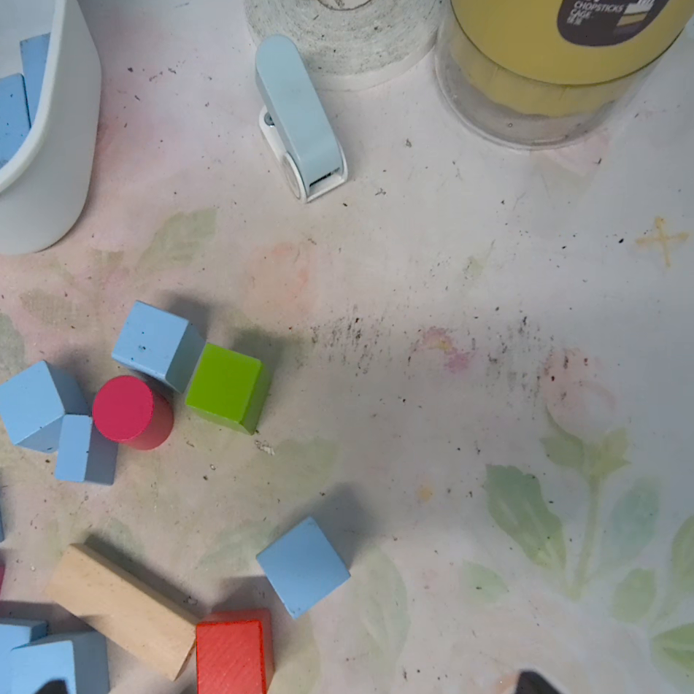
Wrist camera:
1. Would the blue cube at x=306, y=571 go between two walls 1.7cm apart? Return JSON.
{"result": false}
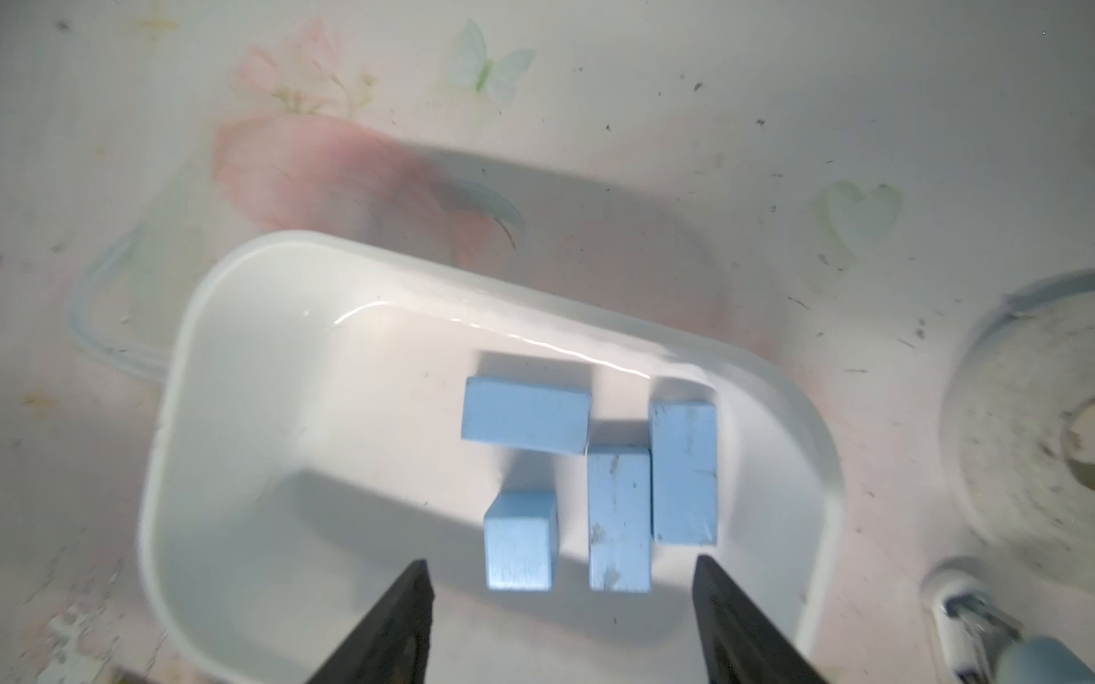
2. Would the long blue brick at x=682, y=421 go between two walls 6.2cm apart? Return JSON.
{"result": true}
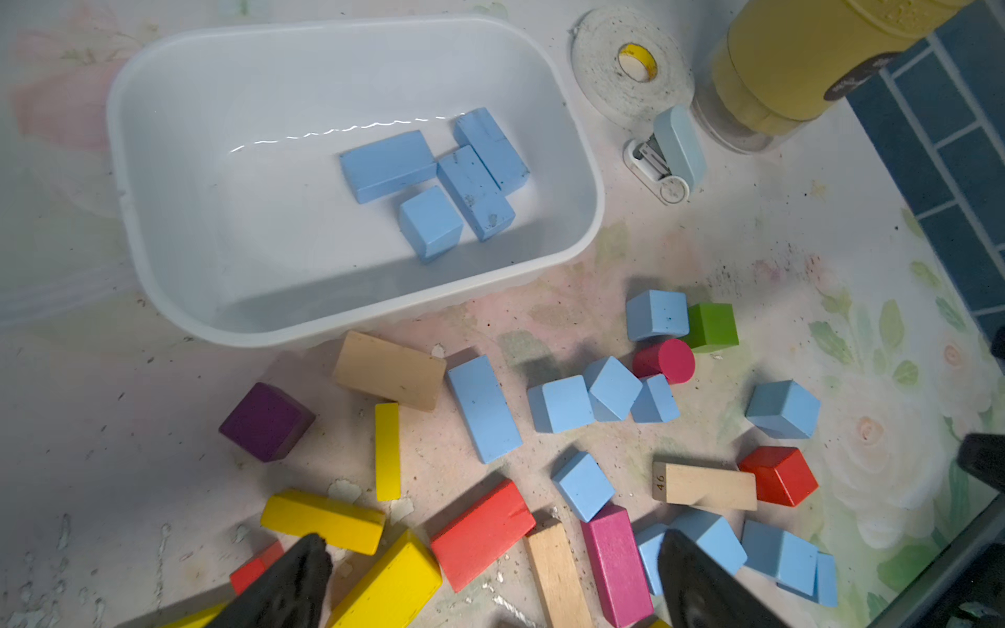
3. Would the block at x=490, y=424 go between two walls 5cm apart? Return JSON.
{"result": true}
